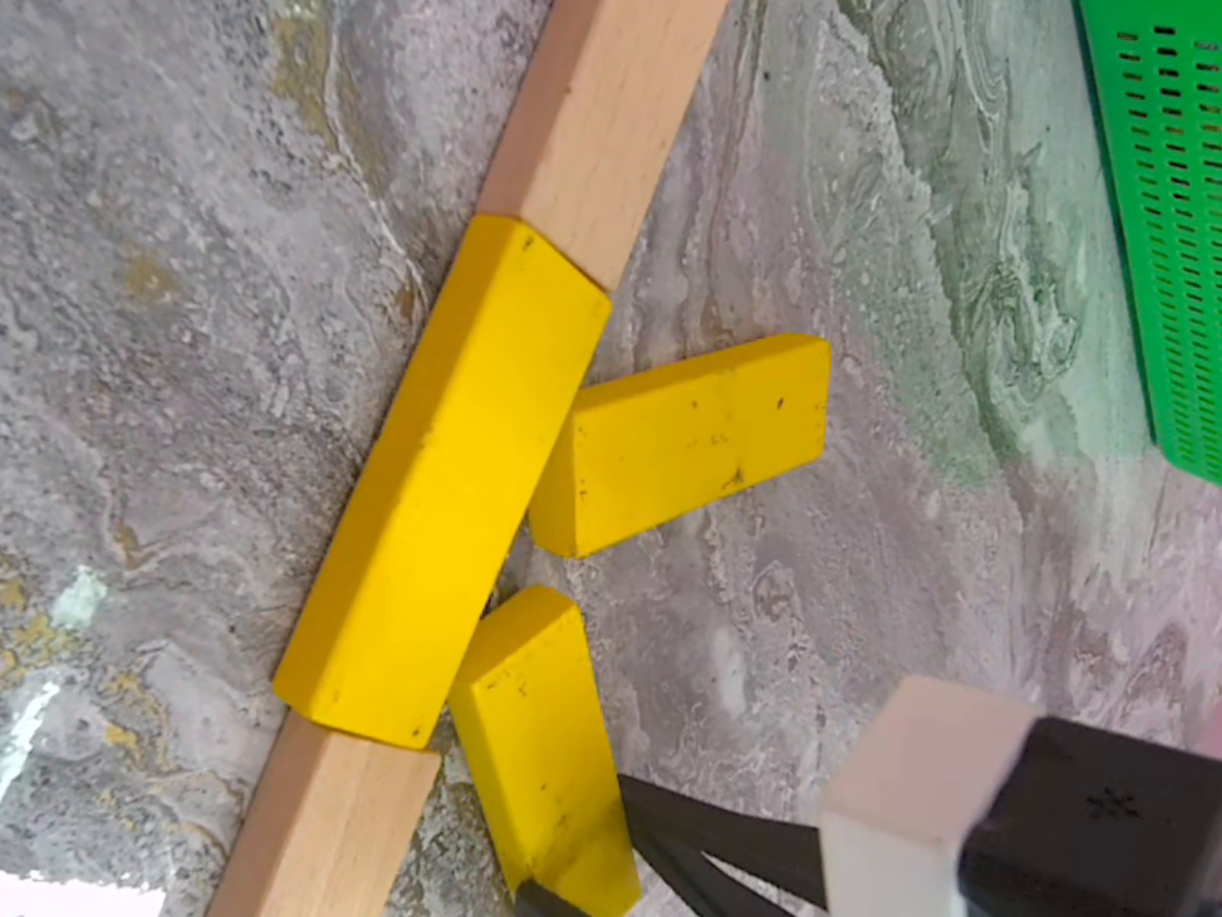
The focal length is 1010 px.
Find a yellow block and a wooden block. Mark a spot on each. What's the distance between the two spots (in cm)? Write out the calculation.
Yellow block: pixel (502, 355), depth ≈ 18.2 cm
Wooden block: pixel (343, 789), depth ≈ 18.5 cm
Difference across the image ≈ 8.0 cm
Depth difference = 18.5 - 18.2 = 0.3 cm
Straight-line distance = √(difference across the image² + depth difference²) = √(8.0² + 0.3²) = 8.0 cm
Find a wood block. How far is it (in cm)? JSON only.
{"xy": [522, 703], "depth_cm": 21.1}
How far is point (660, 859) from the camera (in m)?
0.246
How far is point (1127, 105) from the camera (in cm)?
33.2
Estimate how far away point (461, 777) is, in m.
0.227
